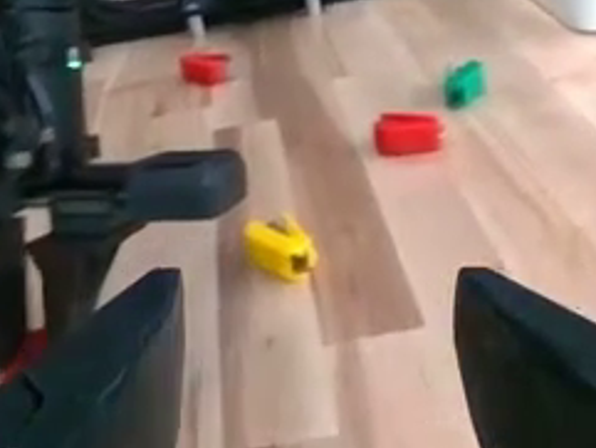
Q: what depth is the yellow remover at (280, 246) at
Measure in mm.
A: 381 millimeters
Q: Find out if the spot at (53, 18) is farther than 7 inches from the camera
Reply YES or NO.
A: YES
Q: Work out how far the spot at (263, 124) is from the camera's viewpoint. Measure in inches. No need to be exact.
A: 21 inches
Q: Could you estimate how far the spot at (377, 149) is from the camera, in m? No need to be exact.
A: 0.48 meters
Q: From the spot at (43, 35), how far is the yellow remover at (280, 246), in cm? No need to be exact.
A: 15 centimeters
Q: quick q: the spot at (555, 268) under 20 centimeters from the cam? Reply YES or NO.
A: NO
